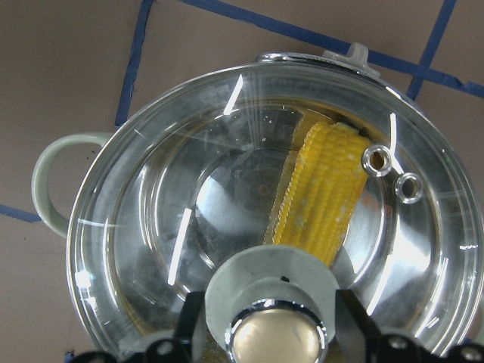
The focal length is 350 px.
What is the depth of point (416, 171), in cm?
20.4
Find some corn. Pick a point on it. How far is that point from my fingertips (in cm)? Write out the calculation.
Where the fingertips would meet: at (269, 308), depth ≈ 16.0 cm
Corn: at (321, 196), depth ≈ 23.5 cm
Ahead = object depth − fingertip depth = 23.5 − 16.0 = 7.5 cm
Right of the fingertips ≈ 4.0 cm
Down from the fingertips ≈ -4.8 cm
Total distance = √(ahead² + right² + down²) = √(7.5² + 4.0² + (-4.8)²) = 9.8 cm
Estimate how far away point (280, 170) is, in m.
0.284
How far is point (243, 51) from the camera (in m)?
0.305
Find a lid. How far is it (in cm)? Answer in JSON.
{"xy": [151, 227], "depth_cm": 25.4}
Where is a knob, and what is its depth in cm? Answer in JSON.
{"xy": [277, 340], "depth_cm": 14.8}
